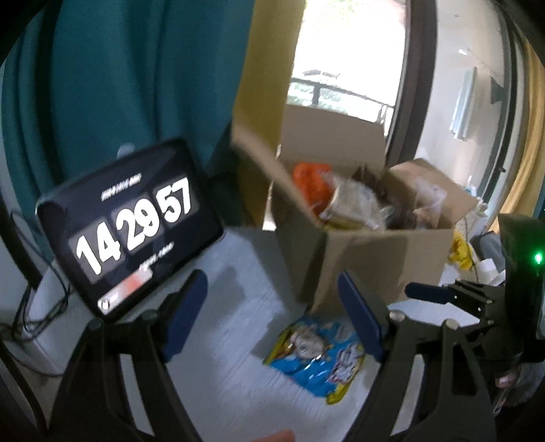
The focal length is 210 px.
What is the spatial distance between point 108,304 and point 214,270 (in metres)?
0.166

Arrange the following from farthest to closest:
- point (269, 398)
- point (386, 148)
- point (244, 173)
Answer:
point (386, 148) → point (244, 173) → point (269, 398)

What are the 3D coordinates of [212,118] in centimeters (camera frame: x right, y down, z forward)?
(-8.2, -14.3, 26.4)

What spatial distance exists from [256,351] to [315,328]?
74 mm

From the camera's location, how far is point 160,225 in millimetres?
258

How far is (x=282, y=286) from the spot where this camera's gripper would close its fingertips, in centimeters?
17.6

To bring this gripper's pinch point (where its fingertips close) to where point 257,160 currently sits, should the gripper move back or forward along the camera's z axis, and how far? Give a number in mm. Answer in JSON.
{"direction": "forward", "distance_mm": 31}

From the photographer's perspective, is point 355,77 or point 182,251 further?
point 355,77

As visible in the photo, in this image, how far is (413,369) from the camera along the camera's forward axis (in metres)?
0.181

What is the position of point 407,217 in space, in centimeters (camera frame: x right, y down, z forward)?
(22.4, -0.5, 28.9)

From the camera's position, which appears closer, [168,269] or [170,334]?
[170,334]

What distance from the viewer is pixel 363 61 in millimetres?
1524

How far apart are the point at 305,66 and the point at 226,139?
178.8cm

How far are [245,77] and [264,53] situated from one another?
0.048 m

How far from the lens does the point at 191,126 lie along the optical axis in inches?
10.59

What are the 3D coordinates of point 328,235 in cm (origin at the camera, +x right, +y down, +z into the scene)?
(5.6, 1.4, 19.3)

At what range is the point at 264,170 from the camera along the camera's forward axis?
0.167 metres

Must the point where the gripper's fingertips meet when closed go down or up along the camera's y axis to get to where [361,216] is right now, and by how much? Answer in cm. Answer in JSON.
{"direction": "up", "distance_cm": 3.9}

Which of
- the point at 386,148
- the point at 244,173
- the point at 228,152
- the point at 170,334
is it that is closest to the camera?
the point at 170,334

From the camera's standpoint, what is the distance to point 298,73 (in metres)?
1.526

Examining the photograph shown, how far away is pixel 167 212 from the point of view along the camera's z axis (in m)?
0.267

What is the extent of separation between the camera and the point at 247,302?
263 mm

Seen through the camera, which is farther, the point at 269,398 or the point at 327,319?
the point at 327,319

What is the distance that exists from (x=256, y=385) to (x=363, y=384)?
0.130 meters

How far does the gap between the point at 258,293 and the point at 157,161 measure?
0.234m

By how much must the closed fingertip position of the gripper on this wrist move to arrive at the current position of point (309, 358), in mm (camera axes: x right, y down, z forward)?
(41, 112, 52)

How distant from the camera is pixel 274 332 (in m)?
0.233
